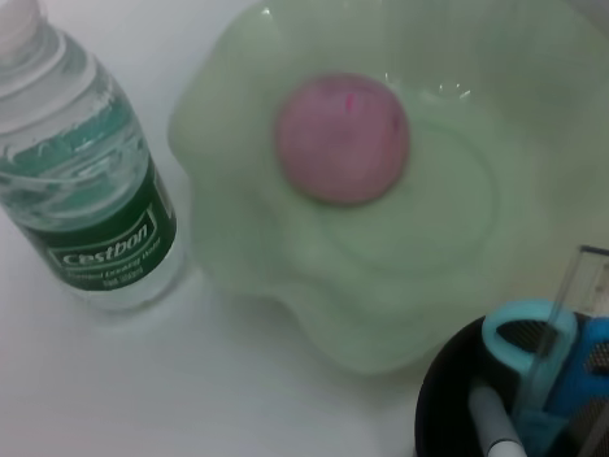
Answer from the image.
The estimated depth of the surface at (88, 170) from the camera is 27.5 centimetres.
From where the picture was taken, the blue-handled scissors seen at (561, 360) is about 22.8 centimetres away.
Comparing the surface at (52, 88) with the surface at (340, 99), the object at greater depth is the surface at (340, 99).
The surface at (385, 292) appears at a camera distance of 36.2 centimetres.
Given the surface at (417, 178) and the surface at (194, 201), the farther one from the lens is the surface at (417, 178).
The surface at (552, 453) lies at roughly 25.6 centimetres from the camera.
